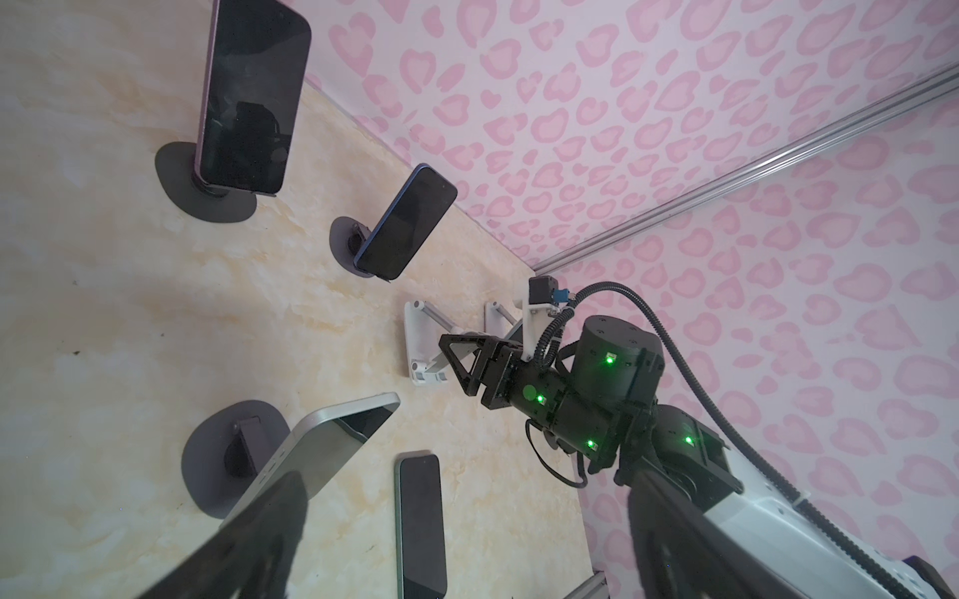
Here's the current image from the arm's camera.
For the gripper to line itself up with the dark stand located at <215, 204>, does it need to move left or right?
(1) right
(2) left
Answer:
2
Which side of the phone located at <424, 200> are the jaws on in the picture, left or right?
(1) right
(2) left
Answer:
1
